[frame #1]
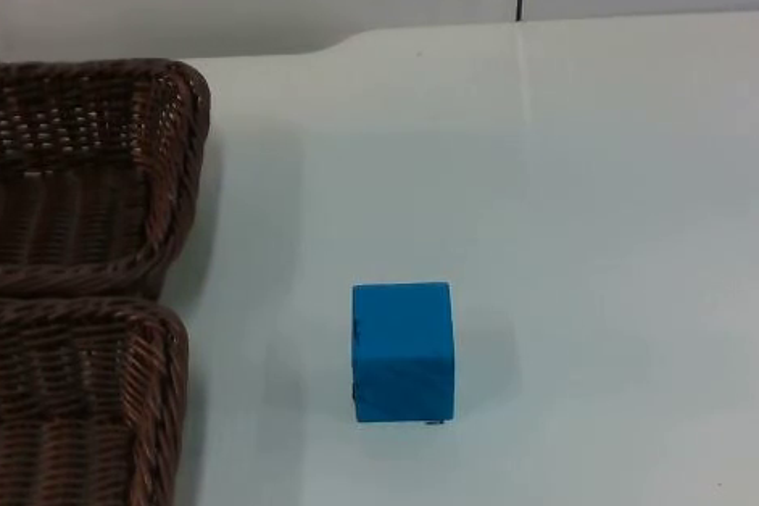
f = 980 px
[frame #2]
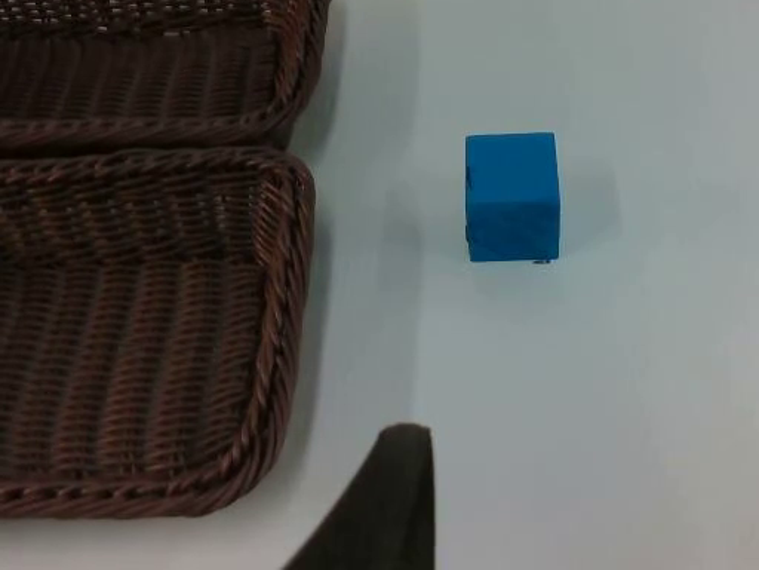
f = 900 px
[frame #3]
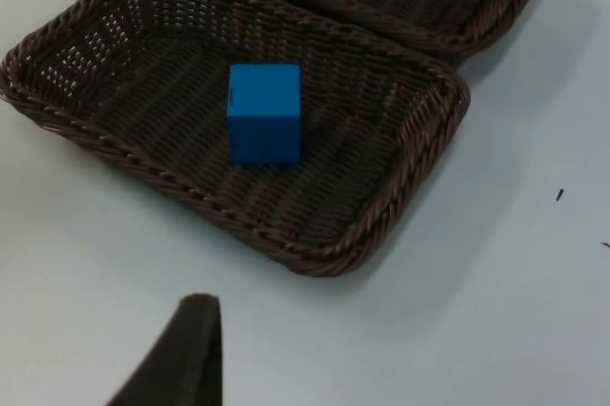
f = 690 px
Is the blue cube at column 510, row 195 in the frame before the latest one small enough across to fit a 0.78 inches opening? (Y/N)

N.

